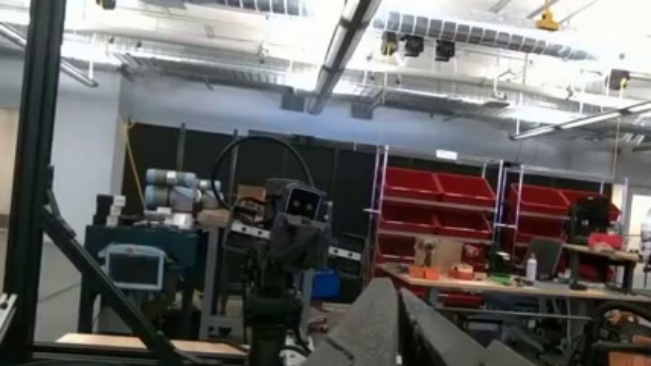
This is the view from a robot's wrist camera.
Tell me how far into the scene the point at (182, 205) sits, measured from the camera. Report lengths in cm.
260.7 cm
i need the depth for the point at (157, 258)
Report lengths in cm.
243.9 cm
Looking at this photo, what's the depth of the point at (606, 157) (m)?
4.946 m
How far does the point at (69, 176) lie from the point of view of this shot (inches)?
162.6 in
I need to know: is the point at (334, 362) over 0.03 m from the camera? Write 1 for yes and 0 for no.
1
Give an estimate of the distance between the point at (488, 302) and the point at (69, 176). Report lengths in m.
3.450 m
